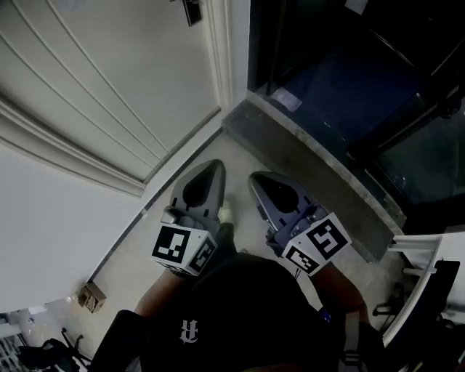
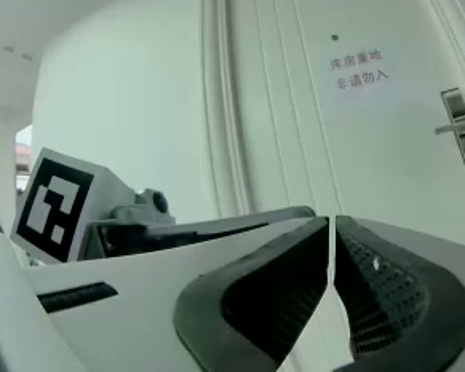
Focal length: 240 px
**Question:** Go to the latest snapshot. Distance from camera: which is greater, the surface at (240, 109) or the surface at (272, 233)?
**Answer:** surface at (240, 109)

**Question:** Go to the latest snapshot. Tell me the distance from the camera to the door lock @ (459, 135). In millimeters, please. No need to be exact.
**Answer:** 507

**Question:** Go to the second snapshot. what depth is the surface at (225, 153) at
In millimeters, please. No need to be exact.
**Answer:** 817

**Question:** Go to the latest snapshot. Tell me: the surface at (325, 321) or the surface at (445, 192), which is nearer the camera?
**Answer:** surface at (445, 192)

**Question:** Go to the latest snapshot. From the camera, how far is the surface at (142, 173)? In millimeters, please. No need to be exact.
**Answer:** 972

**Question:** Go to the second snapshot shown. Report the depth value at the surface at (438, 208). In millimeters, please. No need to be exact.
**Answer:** 575

